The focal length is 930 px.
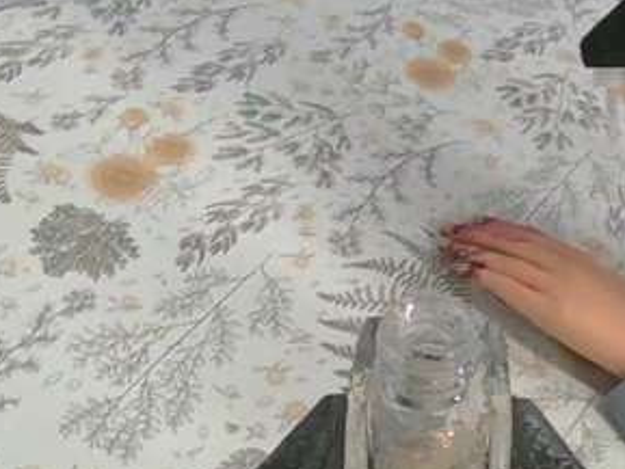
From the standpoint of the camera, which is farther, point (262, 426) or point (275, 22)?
point (275, 22)

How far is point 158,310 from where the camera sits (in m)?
0.55

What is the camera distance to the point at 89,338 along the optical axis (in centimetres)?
53.1

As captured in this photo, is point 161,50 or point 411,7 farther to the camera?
point 411,7

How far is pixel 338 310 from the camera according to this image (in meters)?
0.57

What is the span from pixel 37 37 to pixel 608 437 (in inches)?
18.81

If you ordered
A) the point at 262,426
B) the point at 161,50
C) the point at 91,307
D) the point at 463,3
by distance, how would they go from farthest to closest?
the point at 463,3 > the point at 161,50 > the point at 91,307 > the point at 262,426

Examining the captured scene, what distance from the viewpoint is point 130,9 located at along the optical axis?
73.6 cm

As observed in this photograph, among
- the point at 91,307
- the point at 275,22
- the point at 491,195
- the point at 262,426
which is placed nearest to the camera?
the point at 262,426

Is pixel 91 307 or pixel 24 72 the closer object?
pixel 91 307

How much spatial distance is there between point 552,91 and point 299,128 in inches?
8.70

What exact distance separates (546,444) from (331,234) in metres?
0.50

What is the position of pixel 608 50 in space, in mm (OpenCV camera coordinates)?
(128, -79, 393)

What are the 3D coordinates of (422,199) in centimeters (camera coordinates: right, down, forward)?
(7.8, -2.4, 64.2)

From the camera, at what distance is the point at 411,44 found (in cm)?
76.2

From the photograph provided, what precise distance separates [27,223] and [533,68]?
0.42m

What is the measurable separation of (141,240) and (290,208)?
0.10m

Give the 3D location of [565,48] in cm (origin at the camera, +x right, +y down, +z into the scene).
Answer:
(22.0, -16.1, 79.4)

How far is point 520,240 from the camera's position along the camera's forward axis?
0.58 metres

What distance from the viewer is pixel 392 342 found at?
0.12m

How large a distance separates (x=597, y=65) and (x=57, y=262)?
1.083 feet

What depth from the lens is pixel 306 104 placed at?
2.271ft

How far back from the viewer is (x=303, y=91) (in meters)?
0.70
